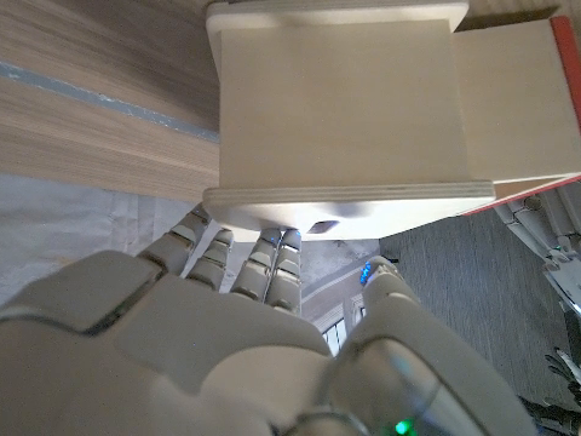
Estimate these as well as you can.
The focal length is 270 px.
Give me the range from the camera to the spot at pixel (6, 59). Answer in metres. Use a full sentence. The spot at pixel (6, 59) has a depth from the camera of 0.202 metres.
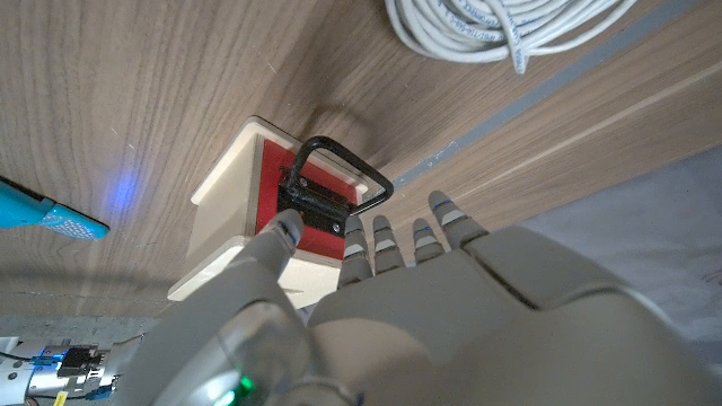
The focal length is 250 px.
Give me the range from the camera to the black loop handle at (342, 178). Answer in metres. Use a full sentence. The black loop handle at (342, 178) has a depth from the camera of 0.277 metres.
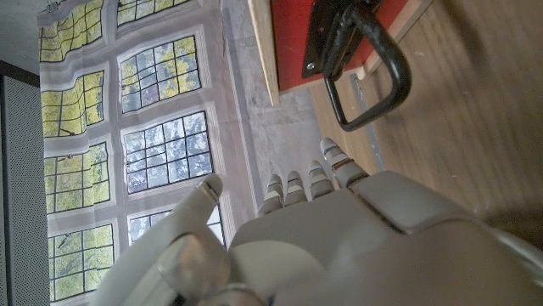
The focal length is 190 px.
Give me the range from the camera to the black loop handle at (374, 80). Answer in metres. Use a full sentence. The black loop handle at (374, 80) has a depth from the camera of 0.197 metres.
